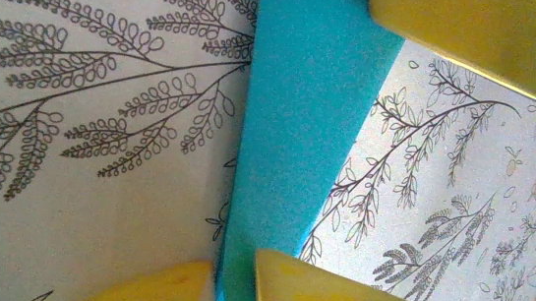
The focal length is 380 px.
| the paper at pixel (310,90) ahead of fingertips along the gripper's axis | 0.019 m |
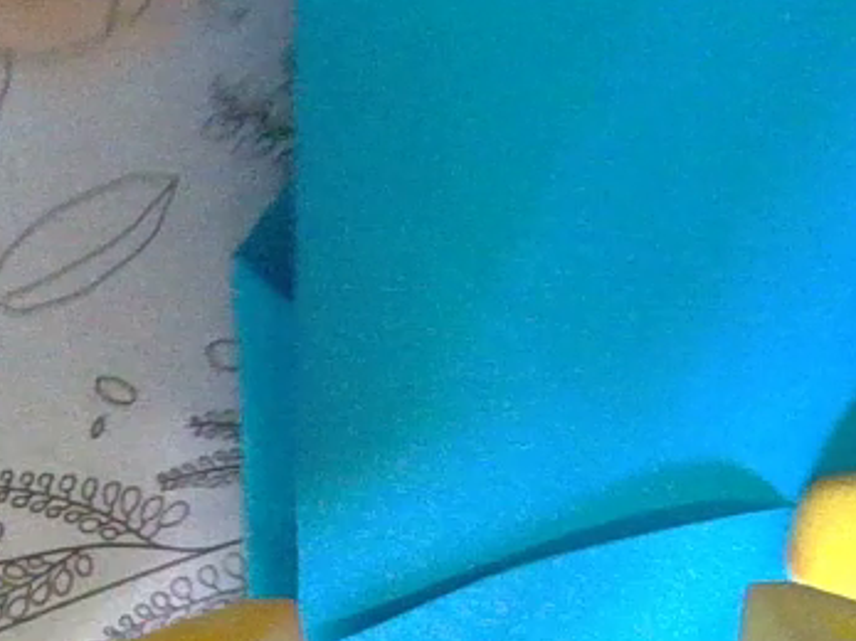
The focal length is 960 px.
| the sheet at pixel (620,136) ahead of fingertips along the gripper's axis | 0.050 m |
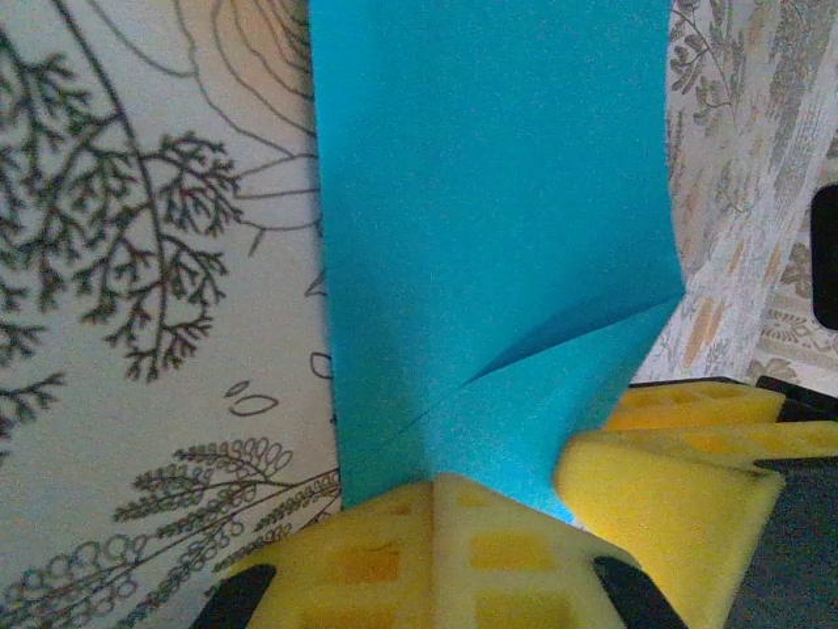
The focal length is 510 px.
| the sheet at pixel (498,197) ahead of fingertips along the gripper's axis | 0.014 m |
